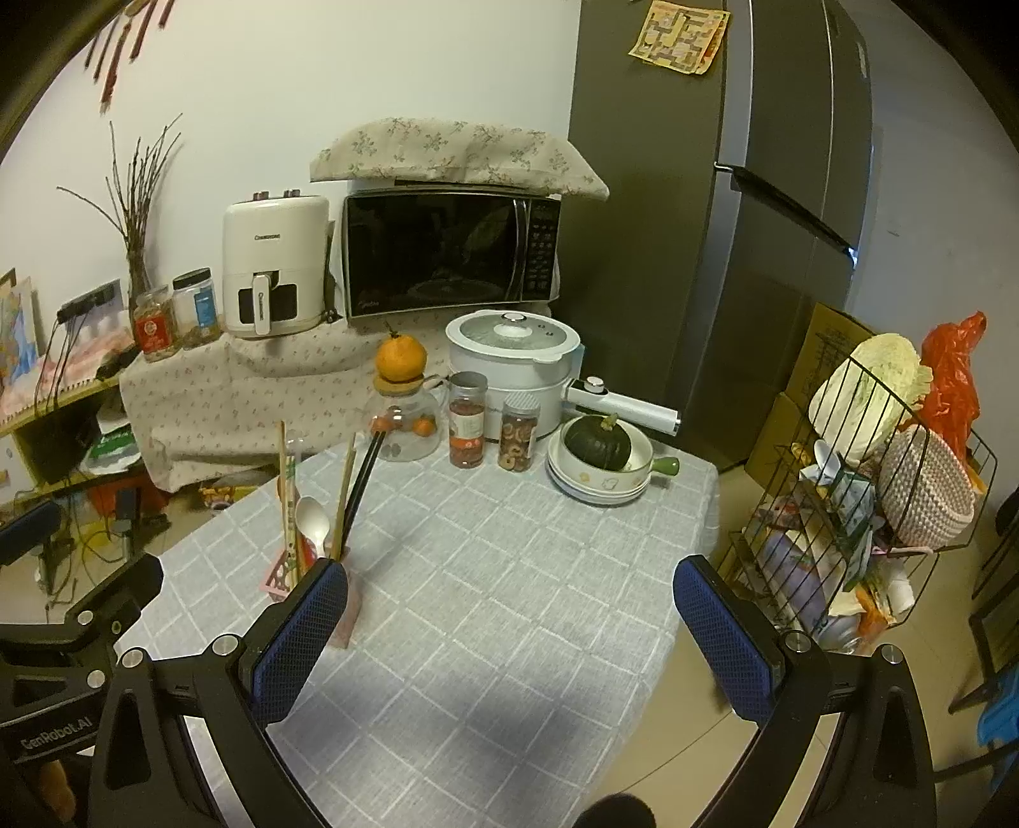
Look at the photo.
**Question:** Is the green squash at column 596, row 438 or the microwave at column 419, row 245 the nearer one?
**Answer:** The green squash.

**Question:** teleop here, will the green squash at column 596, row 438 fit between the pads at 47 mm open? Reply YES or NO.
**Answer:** NO.

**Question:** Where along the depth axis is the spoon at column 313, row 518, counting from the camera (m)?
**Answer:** 0.35 m.

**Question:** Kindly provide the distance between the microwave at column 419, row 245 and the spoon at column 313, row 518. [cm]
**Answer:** 55 cm.

